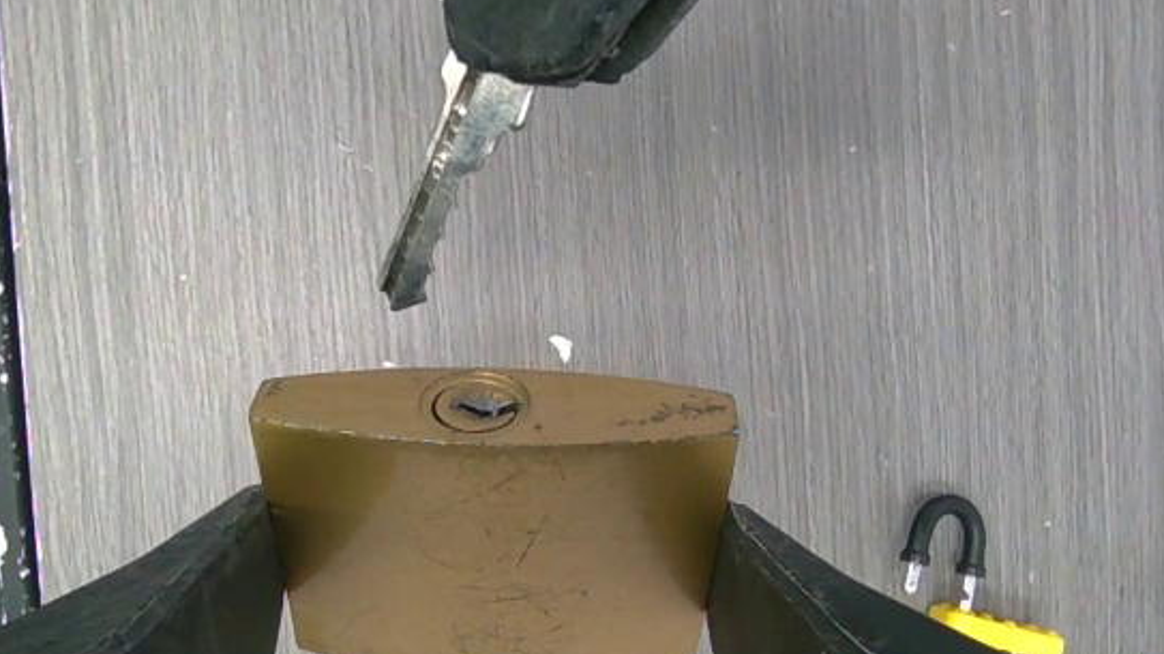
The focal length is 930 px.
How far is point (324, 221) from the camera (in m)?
0.331
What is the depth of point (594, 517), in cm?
12.9
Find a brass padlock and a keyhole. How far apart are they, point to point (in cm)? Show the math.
Brass padlock: at (491, 487), depth: about 12.6 cm
Keyhole: at (476, 406), depth: about 12.8 cm
Offset across the image: about 1.1 cm
Depth offset = 12.8 - 12.6 = 0.2 cm
Straight-line distance = sqrt(offset across the image^2 + depth offset^2) = sqrt(1.1^2 + 0.2^2) = 1.1 cm
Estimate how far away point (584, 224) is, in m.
0.338
